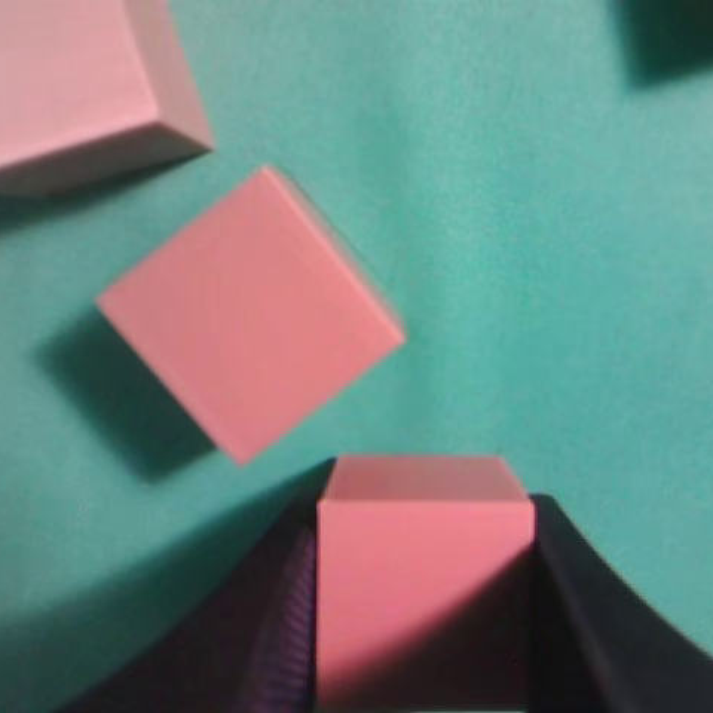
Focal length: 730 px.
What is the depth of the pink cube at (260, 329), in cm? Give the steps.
Actual size: about 3.0 cm
Endpoints: (183, 229), (319, 405)
Apparent size = sqrt((319 - 183)^2 + (405 - 229)^2) = 222 px
Depth = focal length * actual size / apparent size = 730 * 3.0 / 222 = 9.9 cm
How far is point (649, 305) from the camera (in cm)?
13.3
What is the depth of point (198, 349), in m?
0.100
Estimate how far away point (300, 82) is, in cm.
12.5
